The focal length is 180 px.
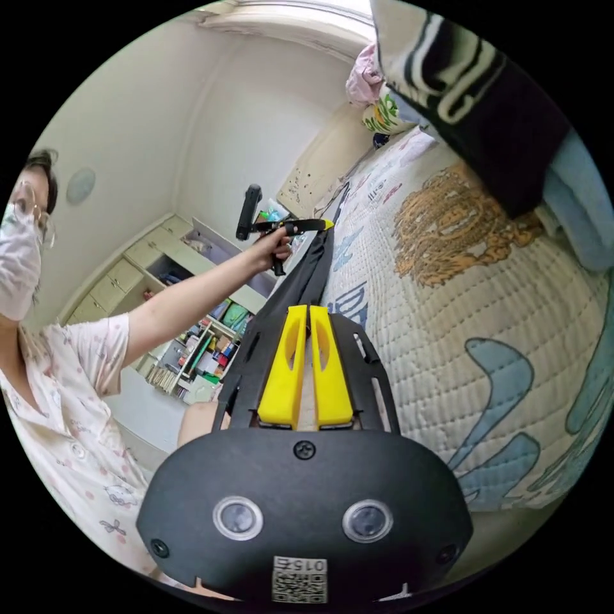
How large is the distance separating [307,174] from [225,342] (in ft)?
10.85

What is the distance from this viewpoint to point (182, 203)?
3155 millimetres

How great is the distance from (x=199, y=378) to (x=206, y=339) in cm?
79.0

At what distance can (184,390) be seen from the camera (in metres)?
2.55

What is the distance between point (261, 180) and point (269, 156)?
1.523 feet

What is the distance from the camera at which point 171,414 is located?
2.58m

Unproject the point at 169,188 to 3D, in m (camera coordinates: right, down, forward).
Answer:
(-3.045, -2.722, 2.693)

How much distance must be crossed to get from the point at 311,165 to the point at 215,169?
190.3 cm

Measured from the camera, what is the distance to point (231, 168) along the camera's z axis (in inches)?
97.46

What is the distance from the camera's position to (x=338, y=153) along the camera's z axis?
6.471 ft

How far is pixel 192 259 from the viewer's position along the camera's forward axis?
10.898 ft

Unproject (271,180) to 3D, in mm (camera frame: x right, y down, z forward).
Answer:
(-603, -2253, 2580)

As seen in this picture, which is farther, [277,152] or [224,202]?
[224,202]

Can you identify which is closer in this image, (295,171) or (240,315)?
(295,171)

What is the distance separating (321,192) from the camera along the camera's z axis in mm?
2438

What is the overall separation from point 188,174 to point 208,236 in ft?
5.04

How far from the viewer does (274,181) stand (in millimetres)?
2582

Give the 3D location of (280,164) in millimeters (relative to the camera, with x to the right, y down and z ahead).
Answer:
(-426, -2404, 2344)

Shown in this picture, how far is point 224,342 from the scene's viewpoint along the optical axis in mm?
3248

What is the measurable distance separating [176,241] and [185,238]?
271 millimetres
